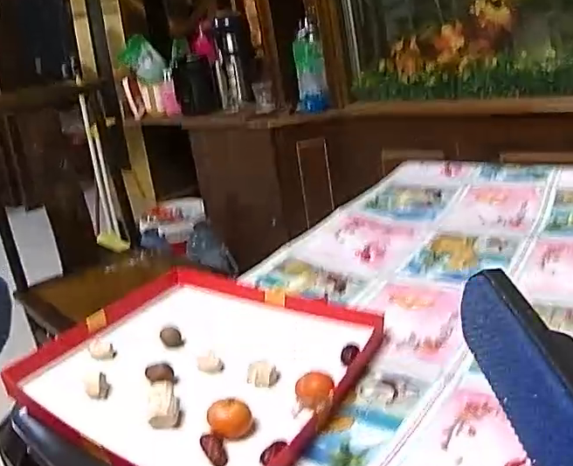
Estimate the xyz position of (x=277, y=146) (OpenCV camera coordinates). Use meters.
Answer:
(-0.030, -0.290, 1.793)

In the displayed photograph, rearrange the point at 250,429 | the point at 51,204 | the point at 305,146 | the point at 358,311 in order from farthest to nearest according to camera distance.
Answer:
the point at 305,146, the point at 51,204, the point at 358,311, the point at 250,429

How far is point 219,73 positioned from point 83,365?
1749mm

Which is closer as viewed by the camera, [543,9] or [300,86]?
[543,9]

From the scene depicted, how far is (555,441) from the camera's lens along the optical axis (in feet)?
0.256

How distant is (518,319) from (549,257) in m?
0.563

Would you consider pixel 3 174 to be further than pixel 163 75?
Yes

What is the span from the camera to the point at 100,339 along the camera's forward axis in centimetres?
52.9

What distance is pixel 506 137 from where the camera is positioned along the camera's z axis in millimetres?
1455

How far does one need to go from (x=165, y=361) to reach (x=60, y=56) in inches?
191.82

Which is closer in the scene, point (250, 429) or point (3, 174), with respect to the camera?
point (250, 429)

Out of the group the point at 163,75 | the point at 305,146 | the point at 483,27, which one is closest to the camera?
the point at 483,27

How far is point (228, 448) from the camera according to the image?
38.8 cm

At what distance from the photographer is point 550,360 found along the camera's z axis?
8.4cm

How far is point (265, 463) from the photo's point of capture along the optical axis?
0.361 m

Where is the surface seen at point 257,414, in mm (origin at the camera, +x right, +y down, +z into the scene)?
(-21, 149, 422)

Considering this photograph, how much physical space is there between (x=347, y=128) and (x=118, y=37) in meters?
1.157

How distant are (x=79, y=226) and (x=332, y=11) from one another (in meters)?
1.049

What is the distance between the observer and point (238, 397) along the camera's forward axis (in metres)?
0.444

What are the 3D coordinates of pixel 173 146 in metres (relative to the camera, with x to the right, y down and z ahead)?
(-0.523, -0.395, 2.431)

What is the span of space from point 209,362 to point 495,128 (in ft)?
4.143

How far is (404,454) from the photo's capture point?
0.369 m

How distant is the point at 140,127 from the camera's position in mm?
2296
